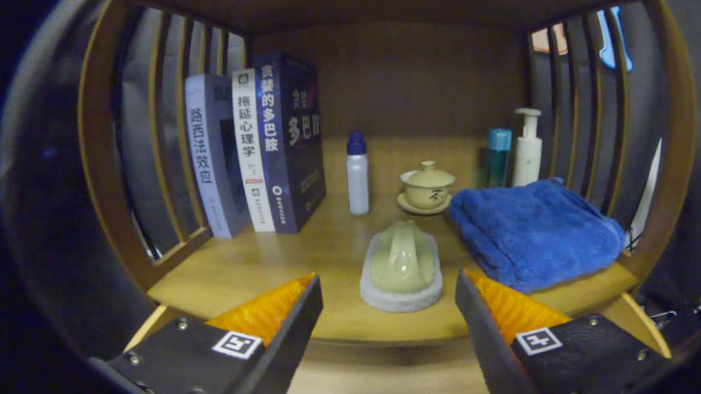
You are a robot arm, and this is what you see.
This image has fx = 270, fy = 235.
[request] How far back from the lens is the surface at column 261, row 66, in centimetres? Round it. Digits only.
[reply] 27
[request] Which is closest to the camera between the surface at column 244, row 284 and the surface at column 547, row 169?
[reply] surface at column 244, row 284
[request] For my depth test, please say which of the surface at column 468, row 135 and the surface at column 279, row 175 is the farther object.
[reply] surface at column 468, row 135
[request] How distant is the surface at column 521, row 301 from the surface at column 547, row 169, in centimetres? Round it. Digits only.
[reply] 37
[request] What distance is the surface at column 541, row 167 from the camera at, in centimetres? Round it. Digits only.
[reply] 36
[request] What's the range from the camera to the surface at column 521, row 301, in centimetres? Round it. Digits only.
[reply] 10
